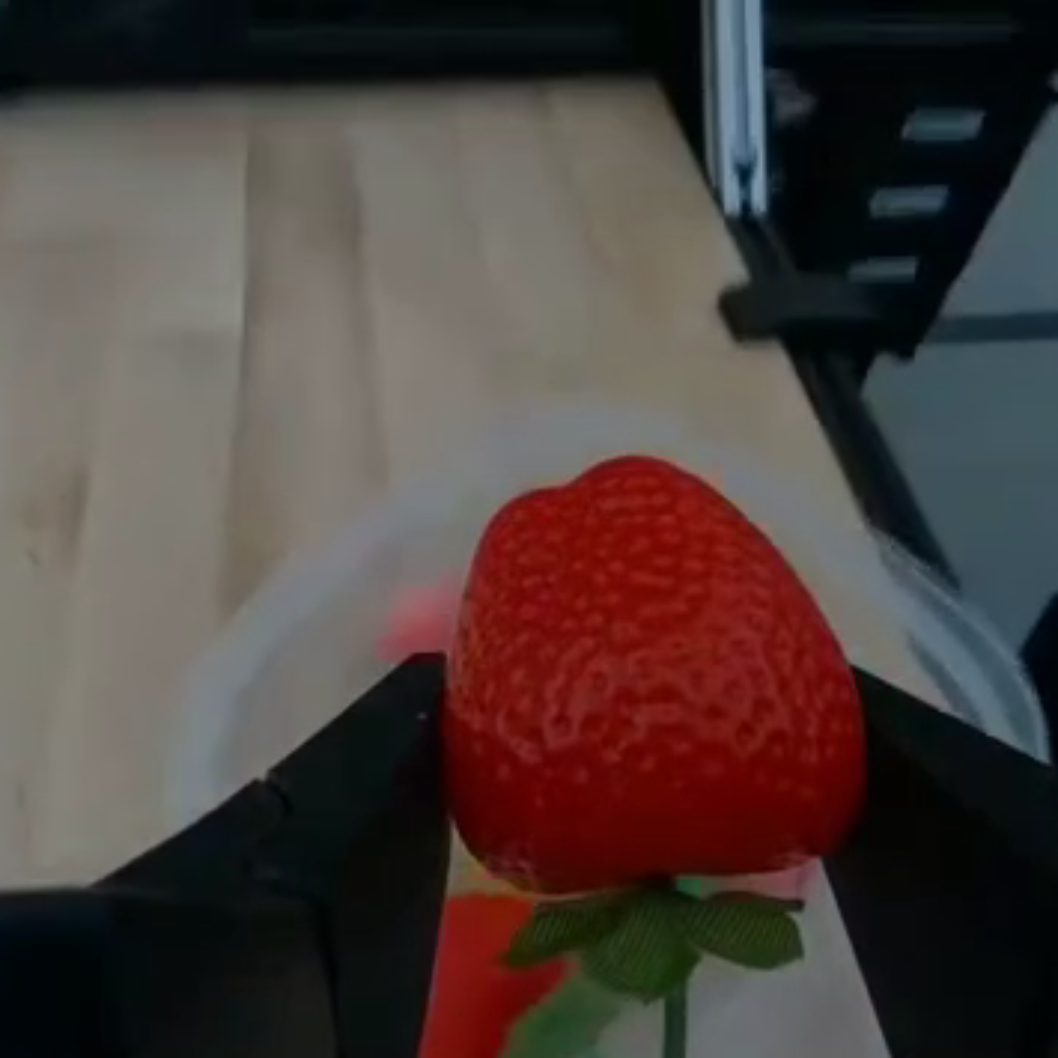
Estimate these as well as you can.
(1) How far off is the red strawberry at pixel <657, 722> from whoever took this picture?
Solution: 7.8 centimeters from the camera.
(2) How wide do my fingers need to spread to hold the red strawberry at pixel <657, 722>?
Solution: That'd be about 3.5 centimeters.
